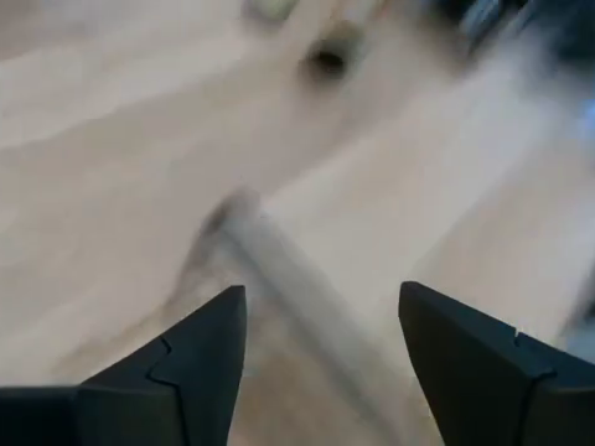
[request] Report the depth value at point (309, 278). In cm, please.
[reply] 23 cm.
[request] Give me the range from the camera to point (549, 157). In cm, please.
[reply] 38 cm.
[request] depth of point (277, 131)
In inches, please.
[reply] 18 in.
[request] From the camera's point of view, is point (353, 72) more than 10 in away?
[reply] Yes.
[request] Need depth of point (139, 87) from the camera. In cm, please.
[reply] 42 cm.
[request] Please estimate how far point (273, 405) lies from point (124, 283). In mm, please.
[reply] 160 mm.
